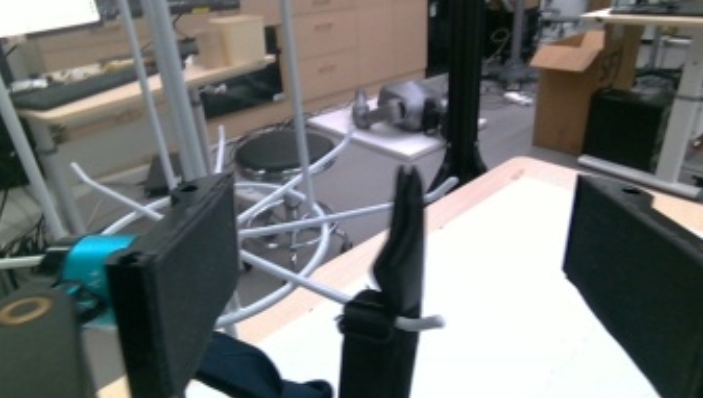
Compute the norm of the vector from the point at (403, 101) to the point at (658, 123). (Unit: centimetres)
118.7 centimetres.
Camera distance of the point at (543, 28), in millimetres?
3469 millimetres.
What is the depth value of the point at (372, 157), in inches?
92.8 inches.
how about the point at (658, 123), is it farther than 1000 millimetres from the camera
Yep.
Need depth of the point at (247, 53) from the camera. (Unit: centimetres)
156.0 centimetres.
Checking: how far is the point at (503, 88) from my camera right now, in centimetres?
331.9 centimetres.
